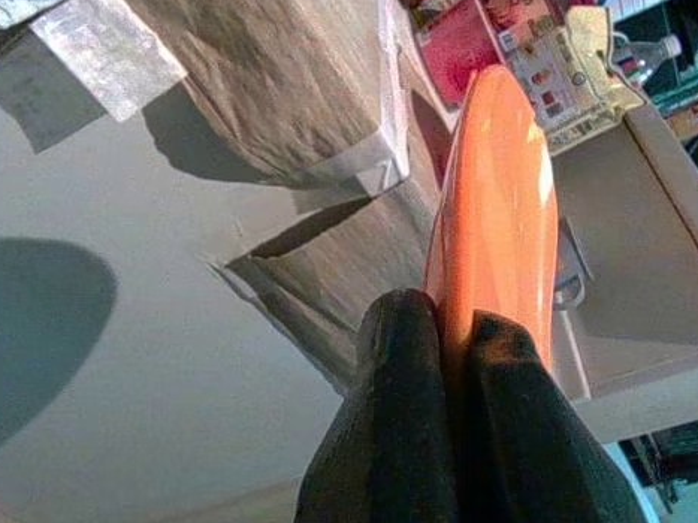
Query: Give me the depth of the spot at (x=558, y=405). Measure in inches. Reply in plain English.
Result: Measured from the camera, the spot at (x=558, y=405) is 2.7 in away.
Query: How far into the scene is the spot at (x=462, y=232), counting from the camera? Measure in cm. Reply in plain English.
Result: From where the picture was taken, the spot at (x=462, y=232) is about 9.7 cm away.
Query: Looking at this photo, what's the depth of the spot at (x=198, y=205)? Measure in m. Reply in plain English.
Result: The distance from the camera to the spot at (x=198, y=205) is 0.490 m.
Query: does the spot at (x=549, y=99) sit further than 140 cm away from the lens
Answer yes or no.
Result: No
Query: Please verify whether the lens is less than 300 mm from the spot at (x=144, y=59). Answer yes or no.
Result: No
